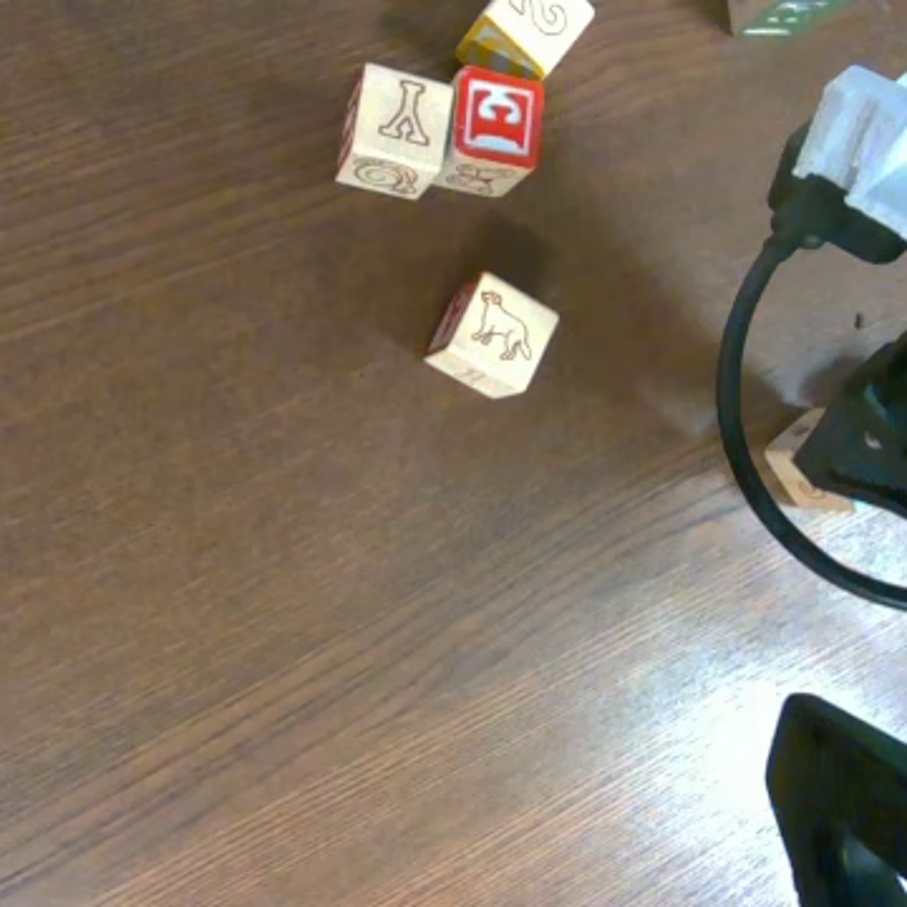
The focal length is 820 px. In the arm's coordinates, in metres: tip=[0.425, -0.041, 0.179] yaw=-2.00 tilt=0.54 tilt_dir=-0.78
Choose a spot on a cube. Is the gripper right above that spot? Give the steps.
Cube: pixel (399, 124)
Where the gripper would land: (260, 579)
Gap right in the image ≈ 0.039 m
Gap up in the image ≈ 0.148 m
Image right, in the arm's axes = (cos(yaw), sin(yaw)) = (cos(-2.00), sin(-2.00)) = (-0.416, -0.909)
Image up, in the arm's axes = (-sin(yaw), cos(yaw)) = (0.909, -0.416)
Move = gap right * image right + gap up * image up = 0.039 * (-0.416, -0.909) + 0.148 * (0.909, -0.416) = (0.118, -0.097) m
New position = tip + move = (0.425, -0.041) + (0.118, -0.097) = (0.543, -0.138) m
Length of the move = sqrt(0.118^2 + (-0.097)^2) = 0.153 m
Lined up (within 0.02 m)? 0.153 >= 0.02, so no
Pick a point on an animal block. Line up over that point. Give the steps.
Animal block: pixel (520, 39)
Where the gripper would land: (260, 579)
Gap right in the image ≈ 0.081 m
Gap up in the image ≈ 0.181 m
Image right, in the arm's axes = (cos(yaw), sin(yaw)) = (cos(-2.00), sin(-2.00)) = (-0.416, -0.909)
Image up, in the arm's axes = (-sin(yaw), cos(yaw)) = (0.909, -0.416)
Move = gap right * image right + gap up * image up = 0.081 * (-0.416, -0.909) + 0.181 * (0.909, -0.416) = (0.131, -0.149) m
New position = tip + move = (0.425, -0.041) + (0.131, -0.149) = (0.556, -0.190) m
Length of the move = sqrt(0.131^2 + (-0.149)^2) = 0.198 m
Already lined up (within 0.02 m)? 0.198 >= 0.02, so no
